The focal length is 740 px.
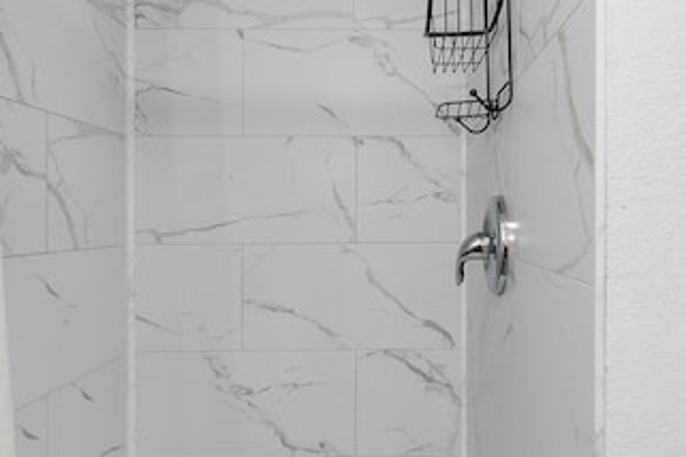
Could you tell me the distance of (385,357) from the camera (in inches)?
76.9

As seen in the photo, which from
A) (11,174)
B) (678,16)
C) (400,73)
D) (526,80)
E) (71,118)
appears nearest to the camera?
(678,16)

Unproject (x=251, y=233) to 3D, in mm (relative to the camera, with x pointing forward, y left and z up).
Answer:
(1978, 236, -15)

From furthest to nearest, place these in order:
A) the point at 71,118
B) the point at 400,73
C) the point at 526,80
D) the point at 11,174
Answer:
the point at 400,73 > the point at 71,118 > the point at 11,174 > the point at 526,80

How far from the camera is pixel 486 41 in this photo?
1.64 metres

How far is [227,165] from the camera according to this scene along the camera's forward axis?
198cm

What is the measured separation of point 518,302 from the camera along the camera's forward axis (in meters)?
1.17

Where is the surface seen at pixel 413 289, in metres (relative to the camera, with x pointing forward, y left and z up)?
(1.96, -0.19, -0.16)

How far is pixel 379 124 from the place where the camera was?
1.95 metres

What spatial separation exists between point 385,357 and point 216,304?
46 cm

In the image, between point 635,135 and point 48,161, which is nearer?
point 635,135

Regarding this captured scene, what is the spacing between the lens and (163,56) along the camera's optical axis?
1981 mm

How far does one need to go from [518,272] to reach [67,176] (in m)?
0.97

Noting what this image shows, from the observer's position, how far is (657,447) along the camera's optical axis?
659 mm

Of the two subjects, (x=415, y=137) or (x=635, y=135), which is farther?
(x=415, y=137)

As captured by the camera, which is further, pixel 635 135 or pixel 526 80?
pixel 526 80

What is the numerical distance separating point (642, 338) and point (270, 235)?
1.40m

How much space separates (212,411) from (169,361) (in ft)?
0.56

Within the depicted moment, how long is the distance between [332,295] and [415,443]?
1.46 feet

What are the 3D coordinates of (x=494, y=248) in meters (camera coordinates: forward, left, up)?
(1.32, -0.27, -0.04)

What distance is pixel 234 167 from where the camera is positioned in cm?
198

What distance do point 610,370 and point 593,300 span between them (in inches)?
2.6

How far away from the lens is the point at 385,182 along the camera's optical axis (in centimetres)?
196
